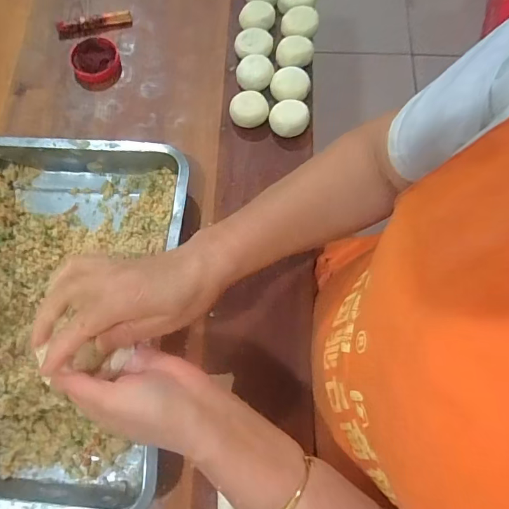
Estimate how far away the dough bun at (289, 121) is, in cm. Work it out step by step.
Opposite edges: (268, 118), (310, 118)
Physical size ≈ 5.4 cm
Size in pixels = 310 - 268 = 42 px
Focal length ≈ 420 px
Distance from the camera = focal length · physical size / size in pixels = 420 · 5.4 / 42 = 54.0 cm
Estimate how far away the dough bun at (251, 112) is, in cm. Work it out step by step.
Opposite edges: (228, 109), (269, 109)
Physical size ≈ 5.4 cm
Size in pixels = 269 - 228 = 41 px
Distance from the camera = focal length · physical size / size in pixels = 420 · 5.4 / 41 = 55.3 cm
